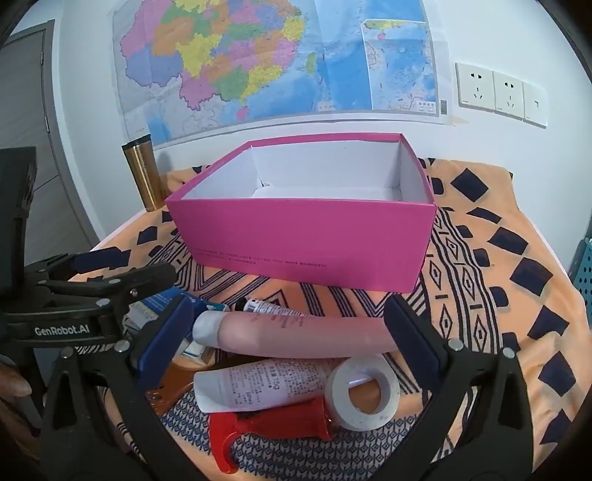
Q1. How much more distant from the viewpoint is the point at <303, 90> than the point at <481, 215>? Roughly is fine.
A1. Roughly 103mm farther from the camera.

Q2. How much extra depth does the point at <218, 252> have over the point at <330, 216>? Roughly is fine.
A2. Close to 86mm.

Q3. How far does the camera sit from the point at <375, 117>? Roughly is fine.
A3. Estimated at 368mm.

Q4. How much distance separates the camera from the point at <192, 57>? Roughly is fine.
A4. The depth is 398mm.

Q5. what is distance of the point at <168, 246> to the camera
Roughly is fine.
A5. Close to 361mm.

